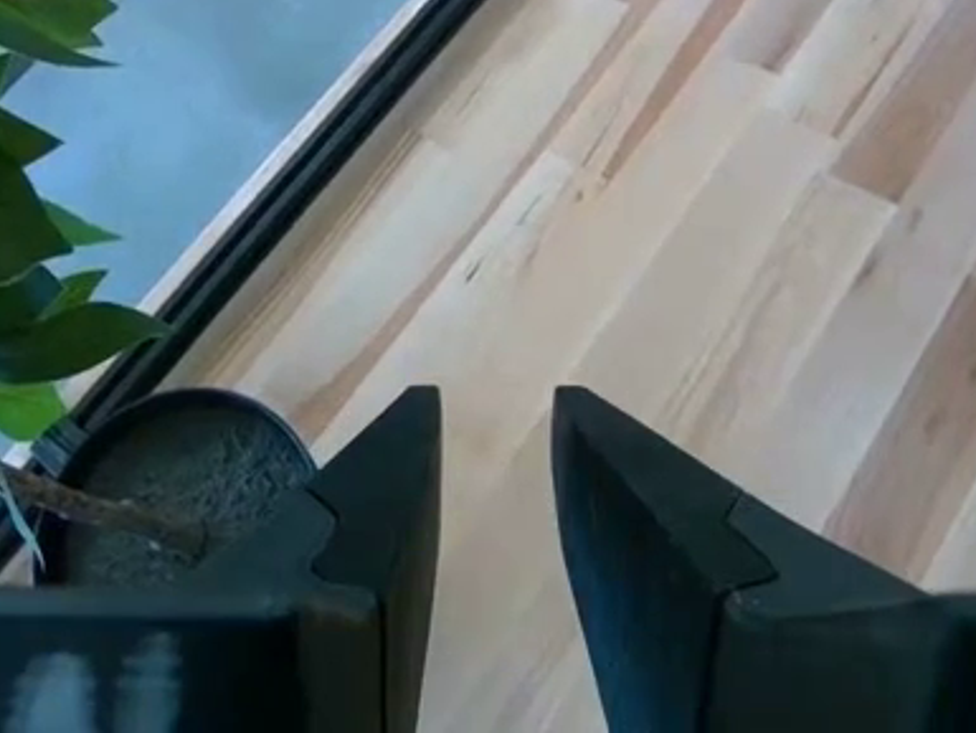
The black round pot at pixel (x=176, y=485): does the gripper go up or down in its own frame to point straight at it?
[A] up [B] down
B
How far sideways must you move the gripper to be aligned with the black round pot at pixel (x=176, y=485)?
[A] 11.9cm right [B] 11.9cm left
B
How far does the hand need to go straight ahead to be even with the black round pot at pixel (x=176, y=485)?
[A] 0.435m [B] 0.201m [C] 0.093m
B
